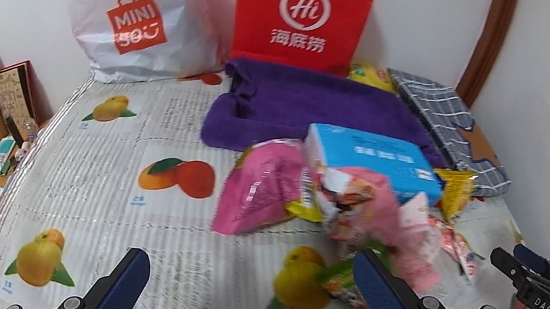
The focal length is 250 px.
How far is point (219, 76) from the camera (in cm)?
42.6
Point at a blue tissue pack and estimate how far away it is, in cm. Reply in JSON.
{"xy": [331, 147], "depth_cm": 23.1}
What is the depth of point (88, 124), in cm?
29.2
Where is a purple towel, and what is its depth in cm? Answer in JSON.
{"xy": [270, 101], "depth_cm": 38.0}
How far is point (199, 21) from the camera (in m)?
0.34
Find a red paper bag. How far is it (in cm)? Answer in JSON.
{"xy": [304, 0], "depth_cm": 32.4}
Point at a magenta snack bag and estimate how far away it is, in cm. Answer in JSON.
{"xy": [264, 181], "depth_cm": 19.5}
